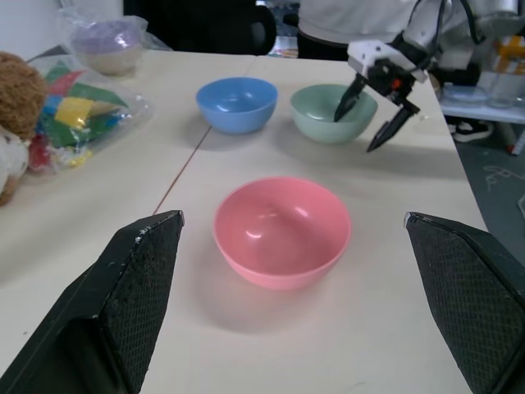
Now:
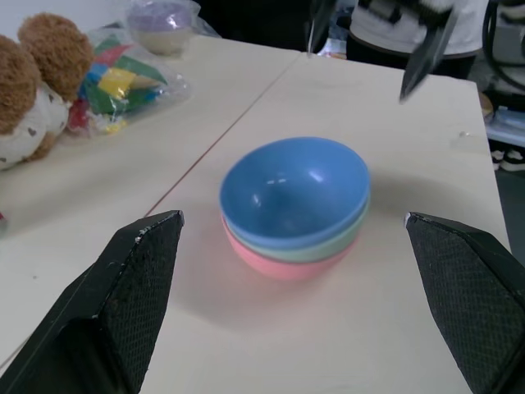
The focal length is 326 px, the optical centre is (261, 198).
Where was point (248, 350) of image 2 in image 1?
[260, 366]
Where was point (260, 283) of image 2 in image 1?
[260, 297]
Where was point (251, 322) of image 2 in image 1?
[258, 337]
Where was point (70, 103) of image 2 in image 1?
[28, 142]
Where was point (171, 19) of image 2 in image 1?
[119, 38]
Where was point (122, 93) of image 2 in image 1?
[82, 123]
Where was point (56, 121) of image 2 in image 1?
[16, 162]
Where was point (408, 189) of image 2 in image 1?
[382, 179]
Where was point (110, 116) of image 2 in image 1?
[73, 148]
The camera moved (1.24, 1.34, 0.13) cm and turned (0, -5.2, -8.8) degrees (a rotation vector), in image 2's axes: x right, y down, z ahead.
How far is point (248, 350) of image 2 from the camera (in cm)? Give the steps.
Match in image 1: (260, 366)
Lens distortion: small
With the camera's turn undone = (260, 366) rotated by (0, 5.2, 8.8) degrees = (264, 366)
Shift in x = 264 − 248 = 16 px
Pixels from centre = 264 − 261 = 3 px
Depth = (focal length × move right − pixels from centre × move ahead) / shift = (326 × 1.24 − 3 × 0.13) / 16 = (404.24 − 0.39) / 16 = 403.85 / 16 = 25.2 cm
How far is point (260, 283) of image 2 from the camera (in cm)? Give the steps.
Match in image 1: (260, 297)
Lens distortion: small
With the camera's turn undone = (260, 297) rotated by (0, 5.2, 8.8) degrees = (274, 298)
Shift in y = 298 − 283 = 15 px
Pixels from centre = 298 − 198 = 100 px
Depth = (focal length × move down − pixels from centre × move ahead) / shift = (326 × 1.34 − 100 × 0.13) / 15 = (436.84 − 13) / 15 = 423.84 / 15 = 28.3 cm
